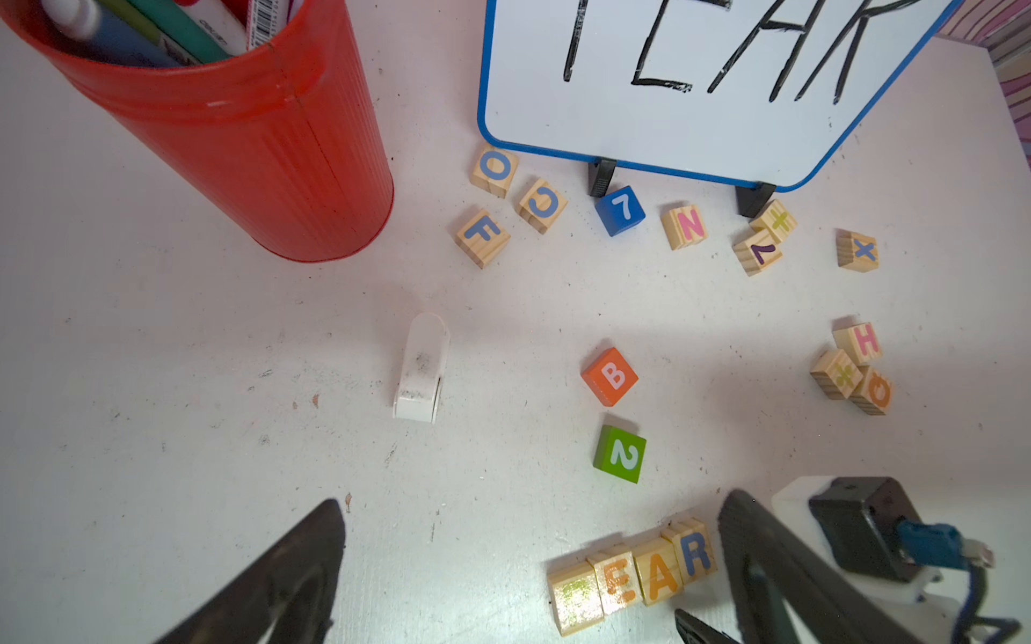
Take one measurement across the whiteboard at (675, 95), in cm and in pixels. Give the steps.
Actual span ~ 30.5 cm
Opposite edges: (479, 95), (879, 95)
Span in pixels = 879 - 479 = 400 px
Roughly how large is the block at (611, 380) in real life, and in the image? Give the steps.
Actual span ~ 3.1 cm
Opposite edges: (596, 360), (623, 395)
Span in pixels = sqrt((623 - 596)**2 + (395 - 360)**2) = 44 px
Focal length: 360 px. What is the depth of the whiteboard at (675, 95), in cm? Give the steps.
Distance = focal length * actual span / span in pixels = 360 * 30.5 / 400 = 27.4 cm
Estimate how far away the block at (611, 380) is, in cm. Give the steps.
Distance = focal length * actual span / span in pixels = 360 * 3.1 / 44 = 25.4 cm
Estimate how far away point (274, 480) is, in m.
0.222
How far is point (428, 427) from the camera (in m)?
0.246
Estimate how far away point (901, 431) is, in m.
0.325
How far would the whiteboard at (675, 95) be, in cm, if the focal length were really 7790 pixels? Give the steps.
Distance = focal length * actual span / span in pixels = 7790 * 30.5 / 400 = 594.0 cm
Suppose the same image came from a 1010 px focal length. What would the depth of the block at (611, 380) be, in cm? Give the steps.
Distance = focal length * actual span / span in pixels = 1010 * 3.1 / 44 = 71.2 cm
